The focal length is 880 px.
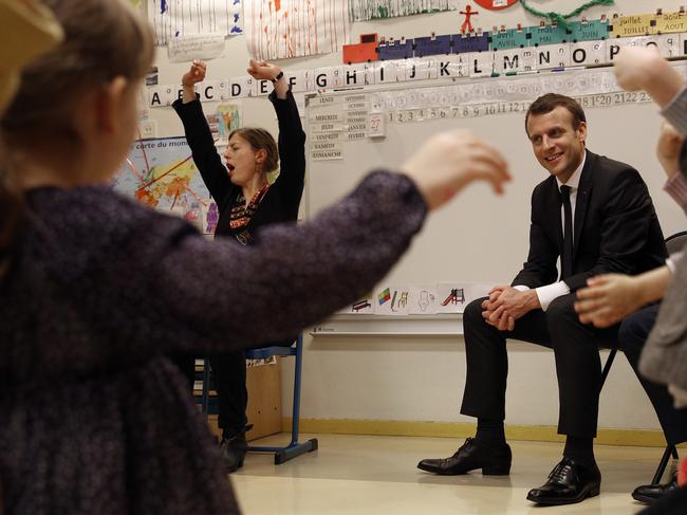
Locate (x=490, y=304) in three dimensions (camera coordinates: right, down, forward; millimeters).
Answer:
(517, 163, 3074)

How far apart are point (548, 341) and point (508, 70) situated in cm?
151

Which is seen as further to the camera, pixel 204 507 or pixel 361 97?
pixel 361 97

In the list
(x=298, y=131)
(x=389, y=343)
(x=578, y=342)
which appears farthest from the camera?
(x=389, y=343)

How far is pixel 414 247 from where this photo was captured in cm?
417

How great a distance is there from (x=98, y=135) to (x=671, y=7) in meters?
3.57

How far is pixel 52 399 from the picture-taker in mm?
833

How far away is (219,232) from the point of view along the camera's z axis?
3641 mm

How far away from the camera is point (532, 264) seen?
3.33 m

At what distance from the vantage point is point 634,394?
3.84m

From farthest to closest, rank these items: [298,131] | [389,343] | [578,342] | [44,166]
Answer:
[389,343], [298,131], [578,342], [44,166]

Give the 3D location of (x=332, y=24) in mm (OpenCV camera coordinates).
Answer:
(-56, -1165, 4395)

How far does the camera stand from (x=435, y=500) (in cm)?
272

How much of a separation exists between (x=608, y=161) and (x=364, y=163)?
1457 millimetres

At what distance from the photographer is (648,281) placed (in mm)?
1129

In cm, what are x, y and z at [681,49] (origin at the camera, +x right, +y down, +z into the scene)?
(147, -91, 381)

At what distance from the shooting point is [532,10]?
160 inches

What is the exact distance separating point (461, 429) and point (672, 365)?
10.4 feet

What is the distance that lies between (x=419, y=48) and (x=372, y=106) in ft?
1.17

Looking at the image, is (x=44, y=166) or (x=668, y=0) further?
(x=668, y=0)

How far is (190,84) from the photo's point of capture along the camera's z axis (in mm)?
3602

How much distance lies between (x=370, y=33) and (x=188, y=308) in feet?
12.2

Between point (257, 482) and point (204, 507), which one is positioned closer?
point (204, 507)
